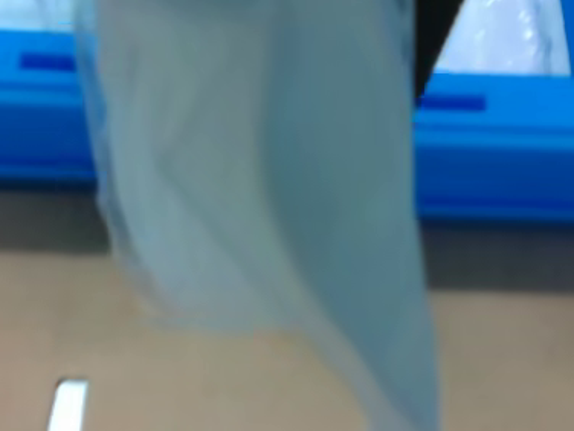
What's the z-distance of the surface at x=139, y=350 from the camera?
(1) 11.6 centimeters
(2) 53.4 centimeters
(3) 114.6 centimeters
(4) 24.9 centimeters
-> (4) 24.9 centimeters
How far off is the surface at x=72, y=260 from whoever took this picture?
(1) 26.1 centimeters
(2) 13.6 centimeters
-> (1) 26.1 centimeters
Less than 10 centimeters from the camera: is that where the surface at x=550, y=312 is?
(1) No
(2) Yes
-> (1) No
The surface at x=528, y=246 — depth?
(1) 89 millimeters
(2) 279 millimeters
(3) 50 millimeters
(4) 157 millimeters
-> (2) 279 millimeters
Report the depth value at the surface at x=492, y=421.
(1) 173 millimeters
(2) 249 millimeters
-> (2) 249 millimeters
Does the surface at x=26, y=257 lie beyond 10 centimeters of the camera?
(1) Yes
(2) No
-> (1) Yes
